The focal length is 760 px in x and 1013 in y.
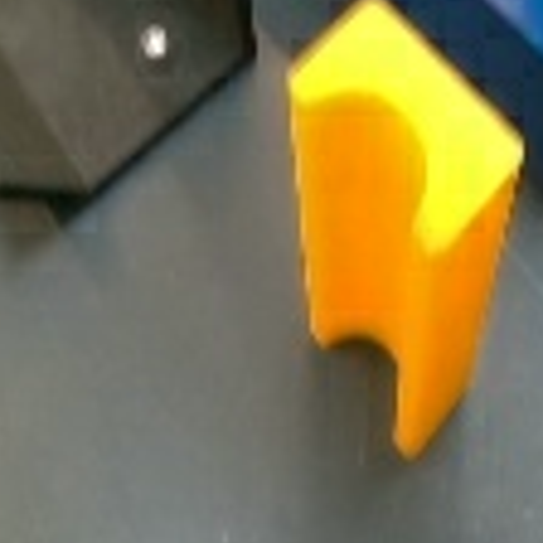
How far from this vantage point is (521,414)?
240 millimetres

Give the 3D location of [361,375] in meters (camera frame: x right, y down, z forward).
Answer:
(0.030, 0.025, 0.250)

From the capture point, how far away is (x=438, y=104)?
0.164 meters

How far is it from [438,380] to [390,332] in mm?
34

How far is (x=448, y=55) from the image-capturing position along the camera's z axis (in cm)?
27.2

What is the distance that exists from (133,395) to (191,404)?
19 millimetres

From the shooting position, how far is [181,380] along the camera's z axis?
0.256 m

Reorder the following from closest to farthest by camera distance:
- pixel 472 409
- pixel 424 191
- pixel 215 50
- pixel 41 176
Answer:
pixel 424 191
pixel 472 409
pixel 41 176
pixel 215 50

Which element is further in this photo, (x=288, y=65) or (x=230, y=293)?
(x=288, y=65)

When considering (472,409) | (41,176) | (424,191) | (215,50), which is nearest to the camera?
(424,191)

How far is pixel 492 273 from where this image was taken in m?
0.189

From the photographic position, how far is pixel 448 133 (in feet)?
0.526

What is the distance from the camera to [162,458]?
0.247 metres

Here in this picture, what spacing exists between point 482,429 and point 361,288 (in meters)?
0.053

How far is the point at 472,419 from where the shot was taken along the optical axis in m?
0.241

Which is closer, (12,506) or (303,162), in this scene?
(303,162)

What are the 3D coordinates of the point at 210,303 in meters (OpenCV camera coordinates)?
(-0.020, 0.007, 0.265)

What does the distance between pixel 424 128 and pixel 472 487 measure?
0.349 feet

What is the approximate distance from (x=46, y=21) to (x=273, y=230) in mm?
117

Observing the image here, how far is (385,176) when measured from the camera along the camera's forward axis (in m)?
0.186

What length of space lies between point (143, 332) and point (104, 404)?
0.021m

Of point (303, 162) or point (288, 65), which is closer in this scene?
point (303, 162)

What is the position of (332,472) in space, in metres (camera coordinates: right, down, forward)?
(0.019, 0.046, 0.240)
